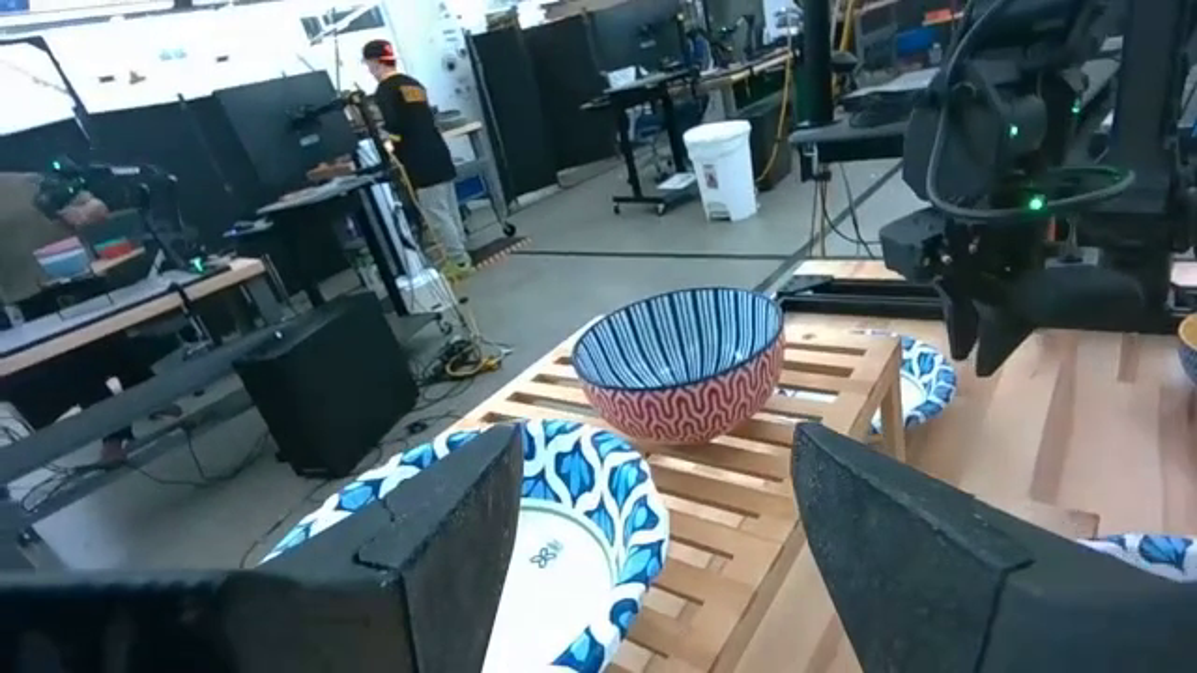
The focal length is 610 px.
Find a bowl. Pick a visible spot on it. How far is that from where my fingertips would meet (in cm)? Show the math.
Where the fingertips would meet: pixel (659, 448), depth ≈ 11.0 cm
Bowl: pixel (679, 357), depth ≈ 39.3 cm
Ahead = object depth − fingertip depth = 39.3 − 11.0 = 28.3 cm
Right of the fingertips ≈ 3.9 cm
Down from the fingertips ≈ -0.9 cm
Distance = √(ahead² + right² + down²) = √(28.3² + 3.9² + (-0.9)²) = 28.6 cm
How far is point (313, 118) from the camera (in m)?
2.861
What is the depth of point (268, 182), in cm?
266.0
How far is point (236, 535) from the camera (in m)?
2.152
